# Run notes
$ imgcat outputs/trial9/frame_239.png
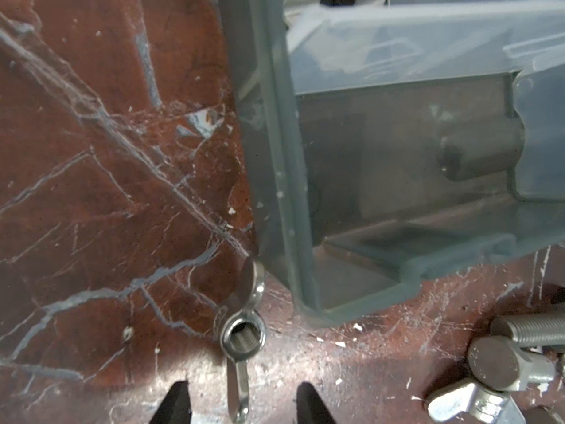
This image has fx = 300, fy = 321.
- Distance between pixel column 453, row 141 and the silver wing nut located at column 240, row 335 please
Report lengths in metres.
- 0.132 m.
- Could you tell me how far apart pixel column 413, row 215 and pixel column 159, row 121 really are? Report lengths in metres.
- 0.120 m.
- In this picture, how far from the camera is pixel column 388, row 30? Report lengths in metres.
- 0.075 m.
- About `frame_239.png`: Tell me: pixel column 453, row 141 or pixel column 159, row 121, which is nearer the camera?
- Pixel column 159, row 121.
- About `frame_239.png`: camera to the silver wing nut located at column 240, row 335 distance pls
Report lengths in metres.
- 0.109 m.
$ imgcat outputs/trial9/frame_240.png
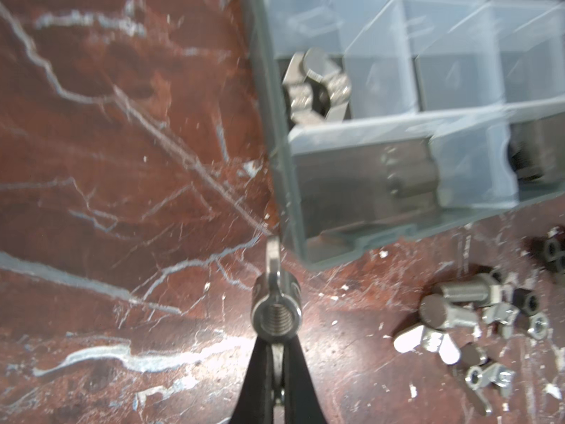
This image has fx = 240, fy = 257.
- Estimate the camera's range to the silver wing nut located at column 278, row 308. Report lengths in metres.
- 0.080 m.
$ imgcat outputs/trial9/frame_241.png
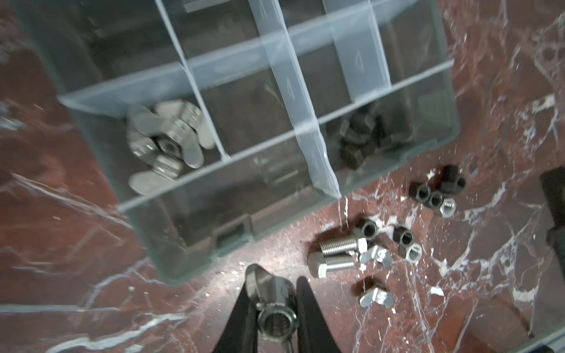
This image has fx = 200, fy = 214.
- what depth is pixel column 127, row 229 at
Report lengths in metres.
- 0.180 m.
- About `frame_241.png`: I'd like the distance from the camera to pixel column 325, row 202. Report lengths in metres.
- 0.173 m.
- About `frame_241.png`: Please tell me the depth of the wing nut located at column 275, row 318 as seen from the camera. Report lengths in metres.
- 0.068 m.
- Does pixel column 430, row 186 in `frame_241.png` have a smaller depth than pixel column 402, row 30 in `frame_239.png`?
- No.
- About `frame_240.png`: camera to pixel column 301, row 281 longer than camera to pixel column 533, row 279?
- No.
